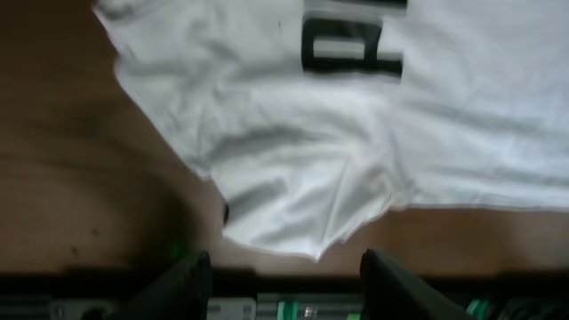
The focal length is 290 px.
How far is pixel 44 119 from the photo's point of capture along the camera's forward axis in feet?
0.76

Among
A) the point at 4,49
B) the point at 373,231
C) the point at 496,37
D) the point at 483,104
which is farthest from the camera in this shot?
the point at 373,231

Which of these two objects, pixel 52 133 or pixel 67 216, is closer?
pixel 52 133

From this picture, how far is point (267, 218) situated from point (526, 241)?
315mm

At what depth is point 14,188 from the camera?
254 millimetres

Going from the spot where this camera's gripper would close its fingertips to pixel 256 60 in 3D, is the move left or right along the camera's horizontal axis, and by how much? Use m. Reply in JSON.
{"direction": "left", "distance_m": 0.023}

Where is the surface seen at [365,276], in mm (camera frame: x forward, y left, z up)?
(92, -25, -37)

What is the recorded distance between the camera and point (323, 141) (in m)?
0.26

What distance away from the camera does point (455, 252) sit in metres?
0.34

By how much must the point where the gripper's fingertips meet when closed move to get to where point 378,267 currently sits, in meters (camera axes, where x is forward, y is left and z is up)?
(-0.014, -0.027, 0.004)

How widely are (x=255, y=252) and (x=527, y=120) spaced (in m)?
0.30

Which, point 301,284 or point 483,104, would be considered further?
point 301,284

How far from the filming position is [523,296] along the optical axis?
0.35m

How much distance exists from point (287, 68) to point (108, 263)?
0.27 metres

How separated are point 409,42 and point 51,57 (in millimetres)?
277

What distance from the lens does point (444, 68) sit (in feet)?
0.79

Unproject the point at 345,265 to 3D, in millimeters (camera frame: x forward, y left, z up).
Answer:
(329, -67, -120)

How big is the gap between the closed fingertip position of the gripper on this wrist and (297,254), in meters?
0.23

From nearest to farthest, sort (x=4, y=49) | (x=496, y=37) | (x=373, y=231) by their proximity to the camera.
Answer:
(x=4, y=49), (x=496, y=37), (x=373, y=231)

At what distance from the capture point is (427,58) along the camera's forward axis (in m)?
0.24

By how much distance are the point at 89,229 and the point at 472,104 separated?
0.38 metres

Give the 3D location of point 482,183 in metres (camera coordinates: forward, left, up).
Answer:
(0.298, -0.203, -0.024)

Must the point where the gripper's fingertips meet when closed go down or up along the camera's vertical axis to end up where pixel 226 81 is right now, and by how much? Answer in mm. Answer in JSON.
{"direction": "up", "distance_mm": 98}

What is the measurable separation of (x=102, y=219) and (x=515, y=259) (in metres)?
0.47

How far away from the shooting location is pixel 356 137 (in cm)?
26.5

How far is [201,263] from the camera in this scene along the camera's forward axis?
87 millimetres
